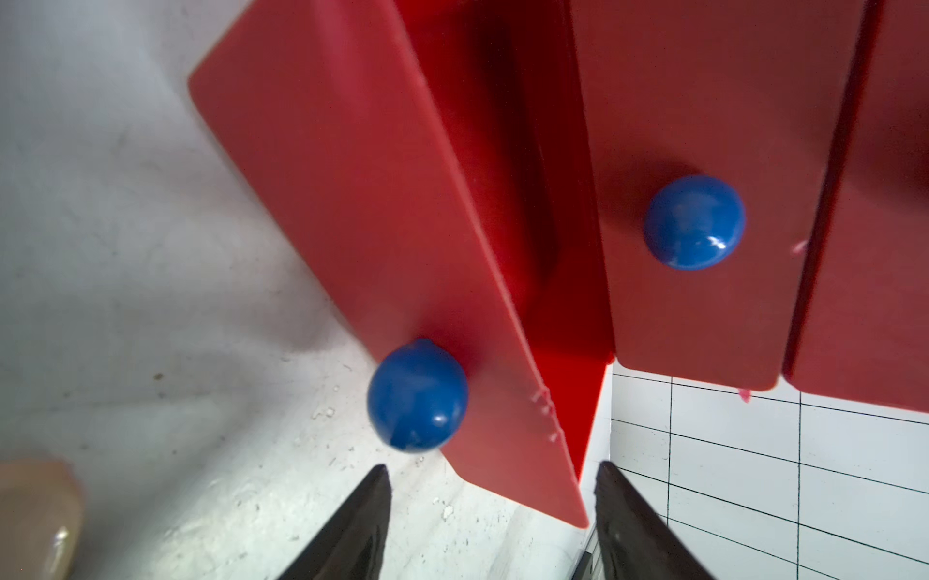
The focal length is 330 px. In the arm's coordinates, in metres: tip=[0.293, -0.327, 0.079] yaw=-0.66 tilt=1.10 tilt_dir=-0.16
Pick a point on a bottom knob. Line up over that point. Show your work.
Bottom knob: pixel (418, 397)
Spot straight below the gripper: (342, 428)
Offset right in the picture ≈ -0.012 m (as if seen from straight overhead; perspective puts the point's pixel right of the landing spot)
Offset up in the picture ≈ 0.024 m
Picture right, in the arm's axes = (cos(yaw), sin(yaw)) = (cos(-0.66), sin(-0.66)) = (0.790, -0.613)
Picture up, in the arm's axes = (-sin(yaw), cos(yaw)) = (0.613, 0.790)
Move = offset right × picture right + offset up × picture up = -0.012 × (0.790, -0.613) + 0.024 × (0.613, 0.790) = (0.005, 0.026) m
Goal = tip + move = (0.293, -0.327) + (0.005, 0.026) = (0.298, -0.301) m
Distance to move = √(0.005² + 0.026²) = 0.026 m
Lined up to begin with (within 0.02 m)? 0.026 ≥ 0.02, so no
